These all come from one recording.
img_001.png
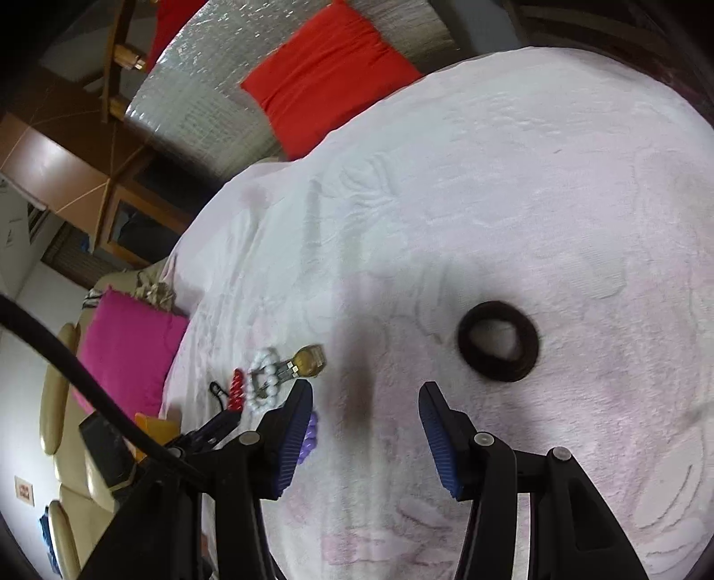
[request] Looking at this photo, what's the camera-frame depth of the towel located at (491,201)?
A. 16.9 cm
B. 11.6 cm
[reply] A.
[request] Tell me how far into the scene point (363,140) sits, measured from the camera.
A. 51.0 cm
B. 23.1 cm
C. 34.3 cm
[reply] C.
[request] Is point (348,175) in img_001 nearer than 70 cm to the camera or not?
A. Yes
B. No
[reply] A.
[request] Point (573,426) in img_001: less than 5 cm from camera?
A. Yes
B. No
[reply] B.
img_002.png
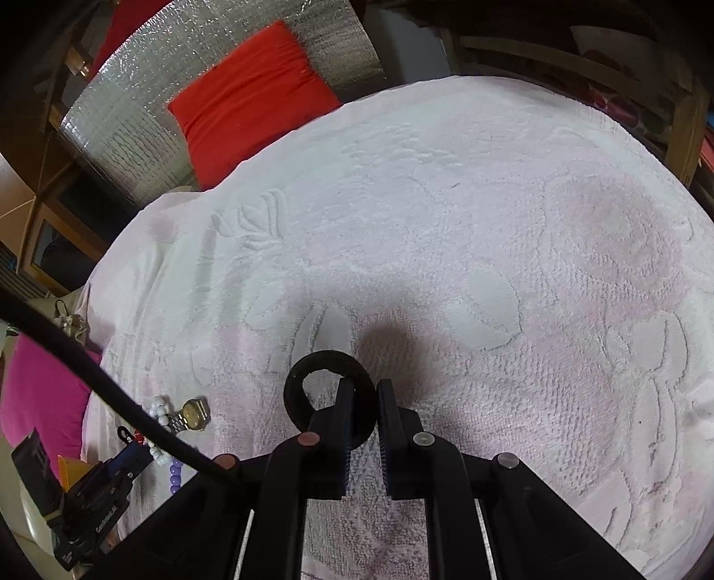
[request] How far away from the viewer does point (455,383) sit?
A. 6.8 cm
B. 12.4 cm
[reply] B.
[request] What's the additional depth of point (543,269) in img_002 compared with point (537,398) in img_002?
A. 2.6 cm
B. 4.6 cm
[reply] A.
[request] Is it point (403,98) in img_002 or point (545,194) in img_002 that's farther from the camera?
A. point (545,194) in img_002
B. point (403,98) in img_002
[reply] B.
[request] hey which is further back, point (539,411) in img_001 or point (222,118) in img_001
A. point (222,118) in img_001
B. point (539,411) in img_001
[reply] A.
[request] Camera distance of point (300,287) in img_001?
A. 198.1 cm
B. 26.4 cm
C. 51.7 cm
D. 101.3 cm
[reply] B.
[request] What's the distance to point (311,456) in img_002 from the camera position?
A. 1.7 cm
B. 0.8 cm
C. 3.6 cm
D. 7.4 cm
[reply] D.
